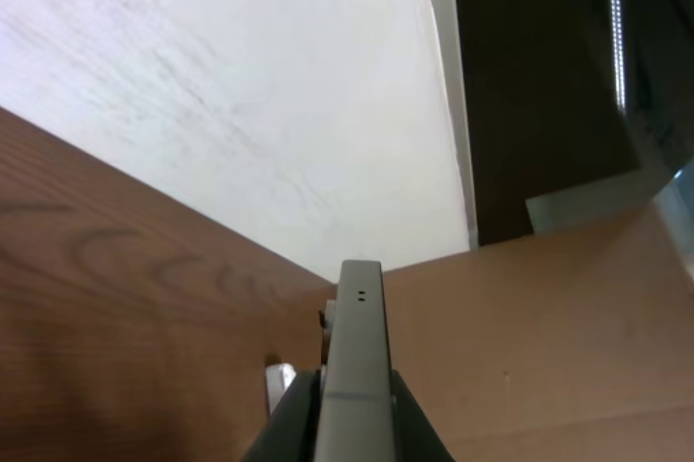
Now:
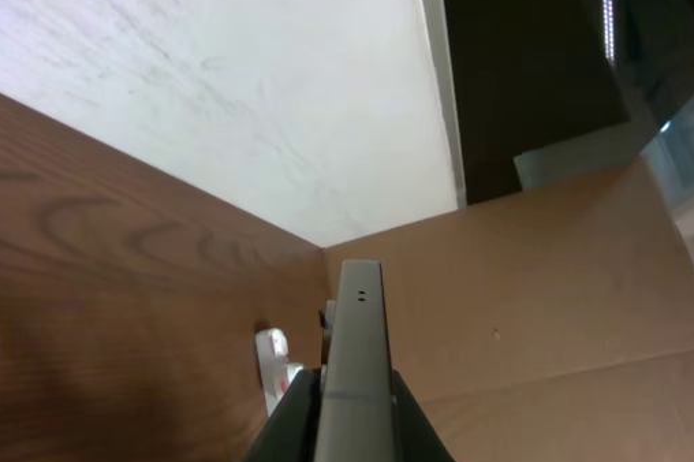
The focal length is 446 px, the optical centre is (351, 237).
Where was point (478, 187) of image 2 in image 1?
[490, 231]
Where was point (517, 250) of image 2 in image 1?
[528, 293]
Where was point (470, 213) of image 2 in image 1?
[482, 255]
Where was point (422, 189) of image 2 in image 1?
[435, 229]
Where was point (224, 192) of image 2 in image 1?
[243, 226]
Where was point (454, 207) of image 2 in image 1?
[465, 247]
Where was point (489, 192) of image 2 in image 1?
[501, 235]
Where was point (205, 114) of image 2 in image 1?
[231, 154]
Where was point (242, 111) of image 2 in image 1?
[266, 152]
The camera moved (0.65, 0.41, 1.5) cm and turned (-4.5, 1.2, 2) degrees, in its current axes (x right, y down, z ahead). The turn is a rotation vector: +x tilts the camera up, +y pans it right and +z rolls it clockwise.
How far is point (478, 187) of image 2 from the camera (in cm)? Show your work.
Same point in image 1: (490, 231)
Lens distortion: small
Corrected for the turn = (490, 231) rotated by (4.5, -1.2, -2) degrees = (480, 191)
Disparity in y = 191 - 187 = 4 px, too small to triangulate
Depth by eye ≈ 101.1 cm
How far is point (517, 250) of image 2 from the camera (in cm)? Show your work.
Same point in image 1: (528, 293)
Lens distortion: small
Corrected for the turn = (528, 293) rotated by (4.5, -1.2, -2) degrees = (517, 251)
Disparity in y = 251 - 250 = 1 px, too small to triangulate
Depth by eye ≈ 98.9 cm
